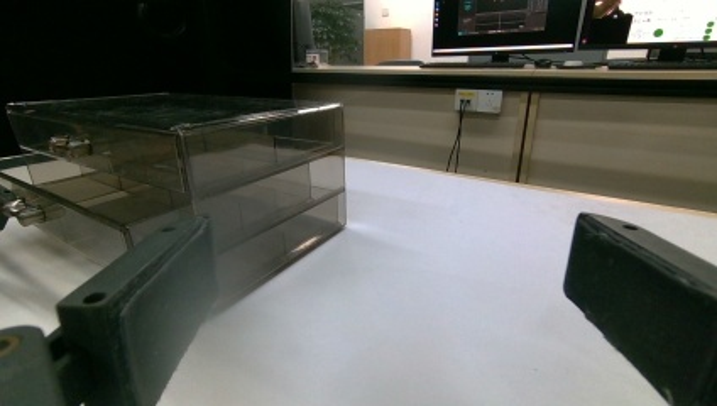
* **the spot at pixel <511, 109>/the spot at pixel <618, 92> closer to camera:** spot at pixel <618, 92>
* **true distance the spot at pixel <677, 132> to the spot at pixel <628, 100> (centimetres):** 13.1
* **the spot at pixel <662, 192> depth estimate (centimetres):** 93.0
